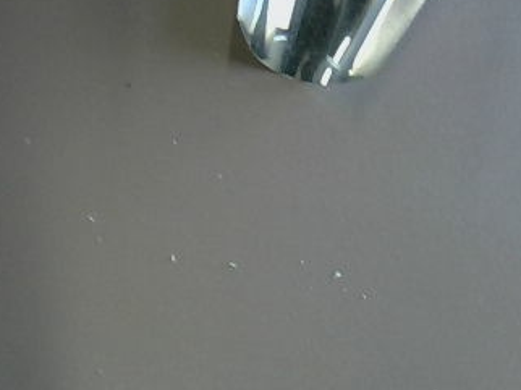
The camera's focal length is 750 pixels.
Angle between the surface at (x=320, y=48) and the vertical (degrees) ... 70 degrees
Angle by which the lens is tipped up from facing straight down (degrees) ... 9 degrees
